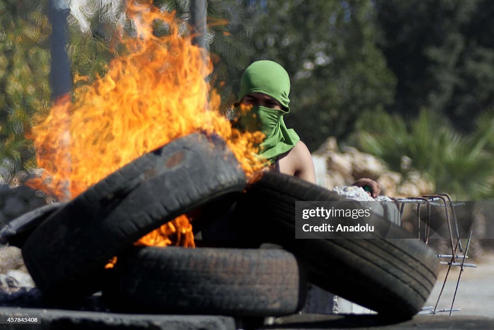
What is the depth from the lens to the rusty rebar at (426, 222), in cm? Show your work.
Edges: (425, 198), (424, 241)
Physical span across the line of sight ≈ 34.0 cm
Span in the image = √((425 - 424)² + (241 - 198)²) = 43 px
Focal length ≈ 1330 px
Depth = focal length × physical span / span in the image = 1330 × 34.0 / 43 = 1051.6 cm
